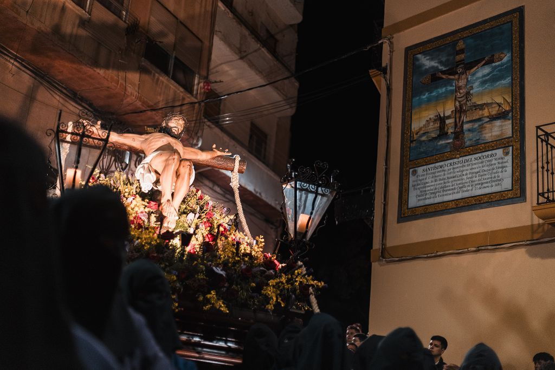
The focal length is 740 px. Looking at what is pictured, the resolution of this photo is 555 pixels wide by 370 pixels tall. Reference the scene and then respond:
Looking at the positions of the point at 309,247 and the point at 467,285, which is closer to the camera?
the point at 309,247

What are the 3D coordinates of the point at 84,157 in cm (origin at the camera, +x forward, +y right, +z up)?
(1254, -328, 46)

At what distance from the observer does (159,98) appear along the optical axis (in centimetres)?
1377

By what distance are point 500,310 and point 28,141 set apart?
9.23 meters

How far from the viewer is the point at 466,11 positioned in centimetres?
1162

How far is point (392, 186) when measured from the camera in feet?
38.5

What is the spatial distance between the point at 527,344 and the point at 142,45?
8.43 m

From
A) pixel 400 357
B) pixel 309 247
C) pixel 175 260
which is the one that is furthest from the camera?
pixel 309 247

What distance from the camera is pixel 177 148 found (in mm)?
8867

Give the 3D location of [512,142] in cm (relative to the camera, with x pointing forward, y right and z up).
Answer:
(1022, 326, 59)

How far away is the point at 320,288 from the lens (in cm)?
589

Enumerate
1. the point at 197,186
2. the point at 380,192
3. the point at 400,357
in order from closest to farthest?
the point at 400,357 < the point at 380,192 < the point at 197,186

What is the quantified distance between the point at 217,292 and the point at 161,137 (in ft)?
14.9

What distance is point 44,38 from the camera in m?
11.4

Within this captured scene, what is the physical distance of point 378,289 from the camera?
444 inches

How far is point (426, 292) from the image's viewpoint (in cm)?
1068

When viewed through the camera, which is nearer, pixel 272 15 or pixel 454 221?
pixel 454 221

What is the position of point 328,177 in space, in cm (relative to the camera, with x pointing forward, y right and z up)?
(779, 54, 8)

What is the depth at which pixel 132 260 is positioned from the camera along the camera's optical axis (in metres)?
4.73

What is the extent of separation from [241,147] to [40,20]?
744 cm

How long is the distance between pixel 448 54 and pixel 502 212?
113 inches

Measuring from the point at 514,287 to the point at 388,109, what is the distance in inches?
153

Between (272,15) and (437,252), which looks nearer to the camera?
(437,252)
